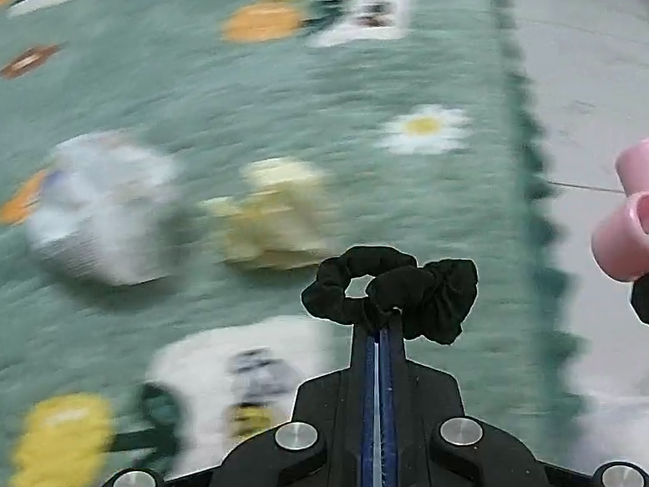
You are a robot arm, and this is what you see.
Operator: Farther one, the crumpled yellow paper ball located at (273,213) or the green bedspread located at (223,109)? Tell me briefly.
Robot: The farther one is the green bedspread.
Operator: How long is the black scrunchie located at (392,288), as best you can tell (inches)? Tell me briefly.
Robot: around 1.7 inches
Operator: How much is the distance from the green bedspread located at (223,109) to the crumpled yellow paper ball located at (273,213) (inches)? Tell me briefly.
Robot: Estimated: 7.4 inches.
